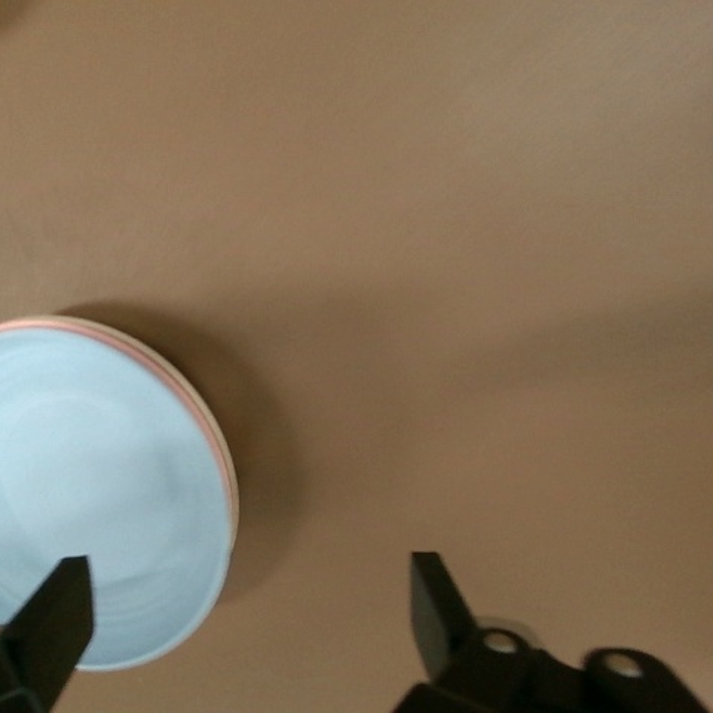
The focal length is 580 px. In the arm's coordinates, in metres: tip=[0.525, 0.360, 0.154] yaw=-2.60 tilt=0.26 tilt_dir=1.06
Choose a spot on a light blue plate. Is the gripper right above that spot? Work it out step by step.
Light blue plate: pixel (51, 446)
Where the gripper would land: (330, 403)
Gap right in the picture ≈ -0.151 m
Gap up in the picture ≈ -0.025 m
Picture right, in the arm's axes = (cos(yaw), sin(yaw)) = (cos(-2.60), sin(-2.60)) = (-0.857, -0.516)
Picture up, in the arm's axes = (-sin(yaw), cos(yaw)) = (0.516, -0.857)
Move = gap right × picture right + gap up × picture up = -0.151 × (-0.857, -0.516) + (-0.025) × (0.516, -0.857) = (0.117, 0.099) m
Target = tip + move = (0.525, 0.360) + (0.117, 0.099) = (0.642, 0.459) m
Distance to move = √(0.117² + 0.099²) = 0.153 m
Lined up (within 0.02 m)? 0.153 ≥ 0.02, so no
